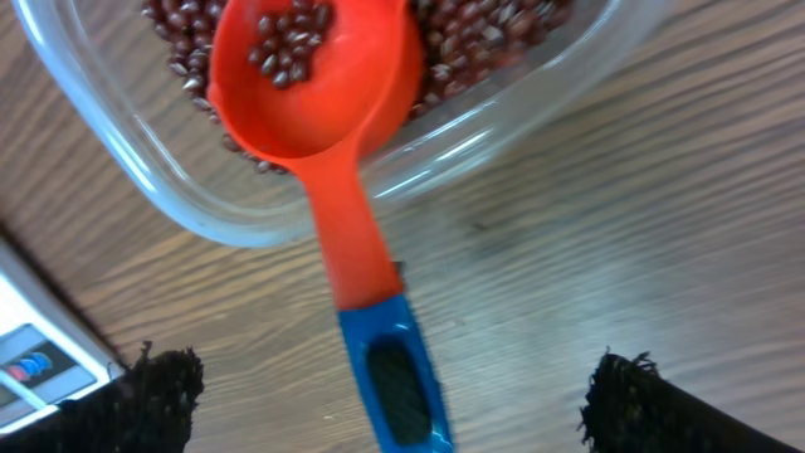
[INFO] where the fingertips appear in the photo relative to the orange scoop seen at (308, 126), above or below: below
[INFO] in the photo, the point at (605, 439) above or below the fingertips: below
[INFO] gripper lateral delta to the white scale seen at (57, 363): 22 centimetres left
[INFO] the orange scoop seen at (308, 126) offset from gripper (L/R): 3 centimetres left
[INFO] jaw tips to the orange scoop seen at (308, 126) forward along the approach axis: 6 centimetres
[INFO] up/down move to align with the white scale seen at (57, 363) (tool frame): 12 centimetres down
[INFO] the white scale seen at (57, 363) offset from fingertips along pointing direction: 12 centimetres
